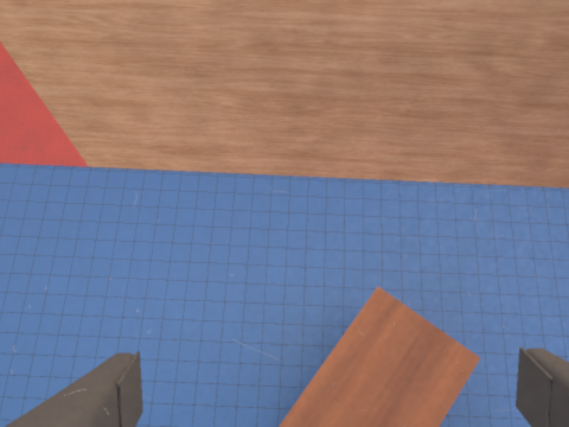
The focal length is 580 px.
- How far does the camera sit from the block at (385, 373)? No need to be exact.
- 0.24 metres
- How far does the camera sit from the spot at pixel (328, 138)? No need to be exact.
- 0.88 metres
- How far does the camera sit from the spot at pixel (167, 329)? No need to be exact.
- 0.29 metres
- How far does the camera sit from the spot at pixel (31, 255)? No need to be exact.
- 0.31 metres
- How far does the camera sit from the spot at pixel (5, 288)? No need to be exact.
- 0.30 metres
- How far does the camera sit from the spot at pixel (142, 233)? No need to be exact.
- 0.31 metres
